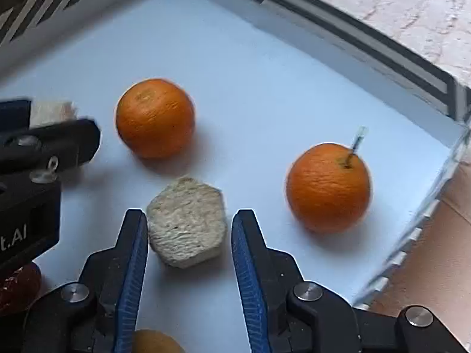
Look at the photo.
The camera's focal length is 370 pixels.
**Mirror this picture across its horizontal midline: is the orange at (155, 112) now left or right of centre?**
left

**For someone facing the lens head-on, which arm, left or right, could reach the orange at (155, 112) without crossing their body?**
right

